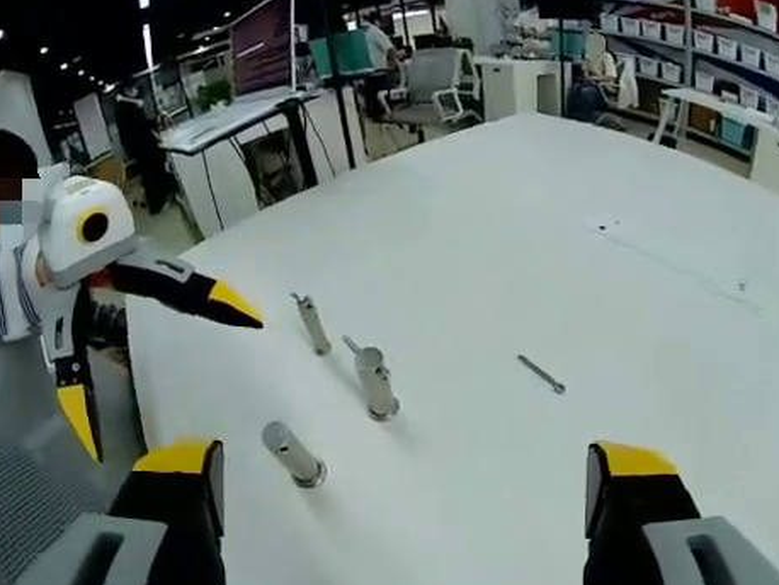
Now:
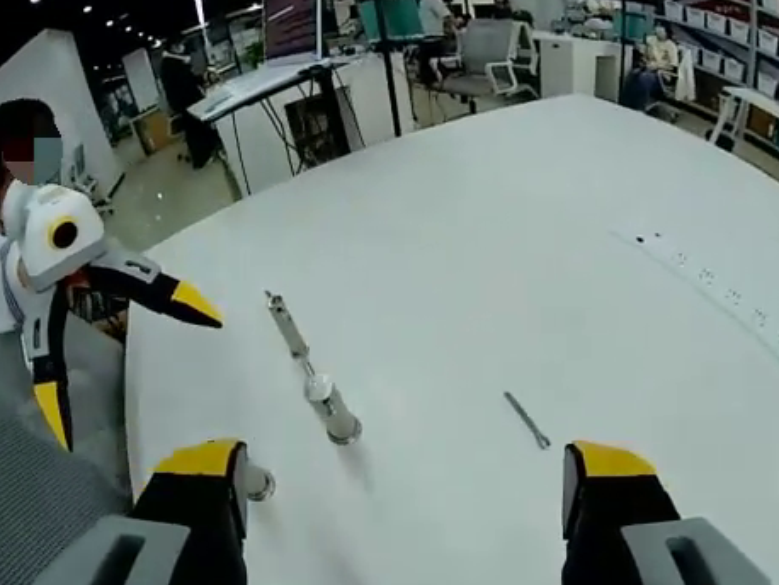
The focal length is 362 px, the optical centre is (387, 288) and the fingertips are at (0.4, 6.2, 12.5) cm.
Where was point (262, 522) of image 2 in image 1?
[316, 508]
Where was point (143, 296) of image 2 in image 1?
[175, 297]
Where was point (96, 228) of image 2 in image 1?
[127, 222]
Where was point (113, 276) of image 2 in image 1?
[142, 275]
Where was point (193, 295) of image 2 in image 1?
[230, 294]
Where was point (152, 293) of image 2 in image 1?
[185, 293]
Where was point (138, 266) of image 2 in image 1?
[170, 265]
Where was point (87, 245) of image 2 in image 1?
[117, 240]
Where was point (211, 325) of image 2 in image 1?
[250, 325]
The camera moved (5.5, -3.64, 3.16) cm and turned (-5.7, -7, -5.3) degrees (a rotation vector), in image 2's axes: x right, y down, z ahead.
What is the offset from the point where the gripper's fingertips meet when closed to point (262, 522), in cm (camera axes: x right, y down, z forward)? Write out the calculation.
Match in image 1: (316, 508)
Lens distortion: too large to triangulate
Depth ~ 20.0 cm
Right of the camera ~ -8.6 cm
Down from the camera ~ 16.1 cm
From the fingertips = (right, down, depth) - fingertips = (-8.6, 16.1, 20.0) - (0.4, 6.2, 12.5) = (-9.0, 9.9, 7.5) cm
If I closed now, would that point be between the fingertips? no
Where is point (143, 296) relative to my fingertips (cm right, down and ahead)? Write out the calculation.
Match in image 1: (175, 297)
Lens distortion: too large to triangulate
Depth ~ 24.2 cm
Right of the camera ~ -19.5 cm
Down from the camera ~ 0.6 cm
From the fingertips = (right, down, depth) - fingertips = (-19.5, 0.6, 24.2) - (0.4, 6.2, 12.5) = (-19.9, -5.6, 11.7) cm
If I closed now, would that point be between the fingertips? no
